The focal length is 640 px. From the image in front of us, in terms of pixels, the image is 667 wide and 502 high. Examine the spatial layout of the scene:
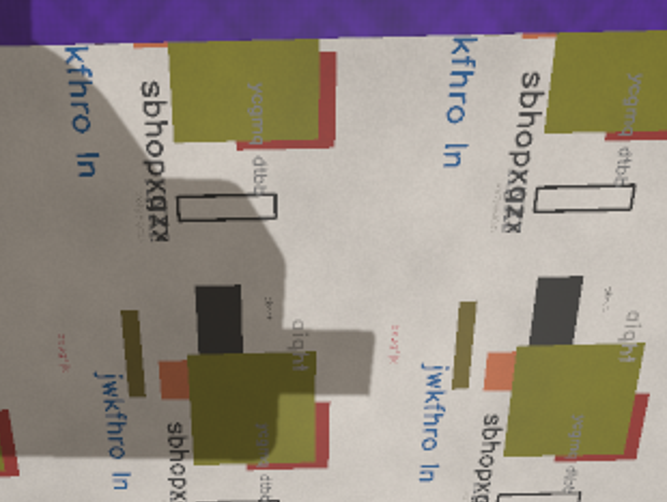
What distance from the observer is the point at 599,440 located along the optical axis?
7.34 inches

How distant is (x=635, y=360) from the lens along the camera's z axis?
7.17 inches

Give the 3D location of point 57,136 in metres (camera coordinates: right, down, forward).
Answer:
(-0.066, -0.027, 0.149)

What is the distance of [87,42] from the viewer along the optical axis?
14.6cm

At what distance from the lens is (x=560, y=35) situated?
0.525 ft

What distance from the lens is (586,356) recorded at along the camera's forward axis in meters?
0.180

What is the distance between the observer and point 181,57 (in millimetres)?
149

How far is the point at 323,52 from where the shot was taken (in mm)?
153

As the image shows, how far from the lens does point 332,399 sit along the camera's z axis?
173 millimetres

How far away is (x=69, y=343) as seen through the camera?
0.159 m
